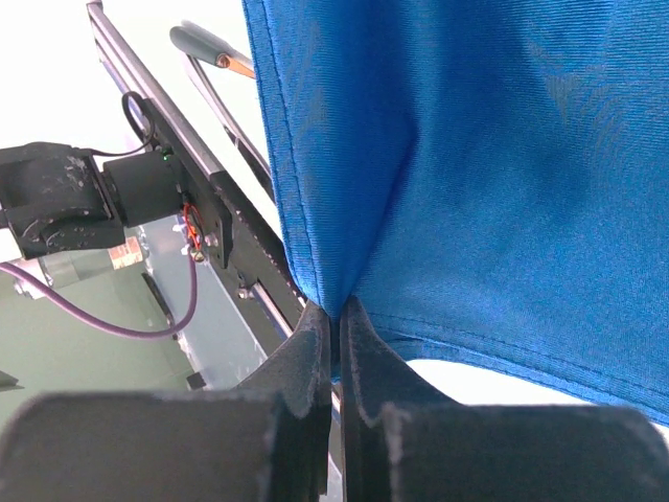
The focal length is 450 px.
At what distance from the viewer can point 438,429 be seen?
31 mm

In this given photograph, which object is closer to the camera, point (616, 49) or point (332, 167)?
point (616, 49)

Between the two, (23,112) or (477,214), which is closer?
(477,214)

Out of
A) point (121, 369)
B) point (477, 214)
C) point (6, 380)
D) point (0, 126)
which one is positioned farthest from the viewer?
point (121, 369)

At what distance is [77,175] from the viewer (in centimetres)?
37.0

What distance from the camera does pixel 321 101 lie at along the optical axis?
0.402 ft

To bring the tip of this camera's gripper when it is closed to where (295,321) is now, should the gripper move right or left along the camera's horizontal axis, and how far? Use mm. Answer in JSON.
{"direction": "left", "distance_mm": 29}

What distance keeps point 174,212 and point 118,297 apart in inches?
25.00

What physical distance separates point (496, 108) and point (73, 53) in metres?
0.656

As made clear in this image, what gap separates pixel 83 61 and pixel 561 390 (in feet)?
2.285

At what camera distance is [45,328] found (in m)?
0.983

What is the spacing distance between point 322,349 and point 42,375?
1.208 m

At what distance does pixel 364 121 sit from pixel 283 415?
0.358 feet

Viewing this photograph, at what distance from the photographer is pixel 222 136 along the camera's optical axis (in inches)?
13.05

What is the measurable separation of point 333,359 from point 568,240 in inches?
2.80

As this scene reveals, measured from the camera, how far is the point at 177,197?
1.375 ft

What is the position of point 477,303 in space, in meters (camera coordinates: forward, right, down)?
(0.150, 0.048, 0.018)

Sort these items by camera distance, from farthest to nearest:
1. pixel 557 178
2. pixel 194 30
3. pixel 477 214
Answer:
pixel 194 30 → pixel 477 214 → pixel 557 178

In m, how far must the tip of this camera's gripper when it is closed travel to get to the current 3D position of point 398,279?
0.024

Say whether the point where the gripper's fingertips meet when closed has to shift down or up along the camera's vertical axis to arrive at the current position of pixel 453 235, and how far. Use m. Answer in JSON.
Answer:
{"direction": "up", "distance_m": 0.022}

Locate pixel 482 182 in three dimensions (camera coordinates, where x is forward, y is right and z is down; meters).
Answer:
(0.135, 0.045, -0.021)

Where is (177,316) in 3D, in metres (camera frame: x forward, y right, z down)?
(0.831, -0.288, 0.120)

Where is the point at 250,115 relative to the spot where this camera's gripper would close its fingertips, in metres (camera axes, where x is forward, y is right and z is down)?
(0.131, -0.053, -0.101)

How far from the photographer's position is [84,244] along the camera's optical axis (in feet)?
1.245

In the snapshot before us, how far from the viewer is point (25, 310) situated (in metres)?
0.918

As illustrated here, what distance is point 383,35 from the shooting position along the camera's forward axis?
13.1 cm
